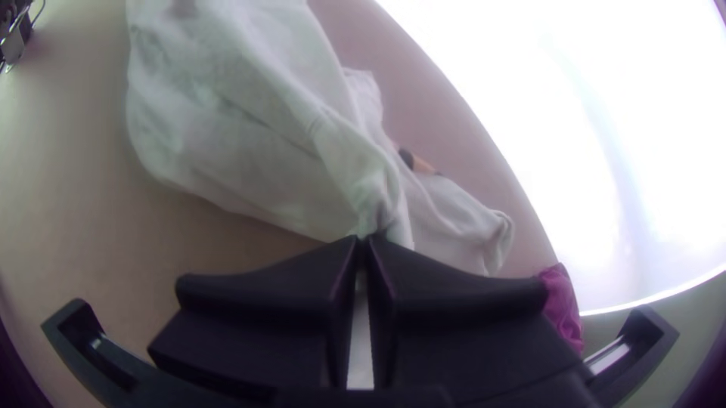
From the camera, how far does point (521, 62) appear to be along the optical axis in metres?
0.465

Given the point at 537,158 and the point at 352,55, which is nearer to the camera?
the point at 352,55

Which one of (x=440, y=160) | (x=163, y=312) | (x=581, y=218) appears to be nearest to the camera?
(x=163, y=312)

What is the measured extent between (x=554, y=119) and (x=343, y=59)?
482 mm

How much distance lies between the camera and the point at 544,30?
39.4cm

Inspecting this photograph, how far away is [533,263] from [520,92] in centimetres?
38.1

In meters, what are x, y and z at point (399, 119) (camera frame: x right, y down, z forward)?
(0.042, -0.063, 0.302)

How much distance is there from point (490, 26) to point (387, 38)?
0.307 m

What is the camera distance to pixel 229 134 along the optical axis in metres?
0.145

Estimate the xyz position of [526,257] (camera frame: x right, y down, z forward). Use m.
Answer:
(0.244, 0.126, 0.319)

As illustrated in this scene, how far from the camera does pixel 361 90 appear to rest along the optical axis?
27.0 cm

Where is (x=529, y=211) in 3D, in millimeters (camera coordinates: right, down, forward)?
(272, 63, 361)

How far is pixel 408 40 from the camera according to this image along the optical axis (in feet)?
1.270

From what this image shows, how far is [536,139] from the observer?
0.510 metres

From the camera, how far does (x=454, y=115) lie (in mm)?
356

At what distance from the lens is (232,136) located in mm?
145

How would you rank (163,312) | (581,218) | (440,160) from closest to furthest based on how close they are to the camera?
(163,312) < (440,160) < (581,218)

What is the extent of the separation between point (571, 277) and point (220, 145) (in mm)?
848

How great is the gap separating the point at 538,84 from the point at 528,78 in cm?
2.8

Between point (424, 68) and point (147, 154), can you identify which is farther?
point (424, 68)

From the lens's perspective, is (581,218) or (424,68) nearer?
(424,68)

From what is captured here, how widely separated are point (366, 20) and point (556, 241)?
691mm

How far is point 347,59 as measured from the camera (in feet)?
1.003
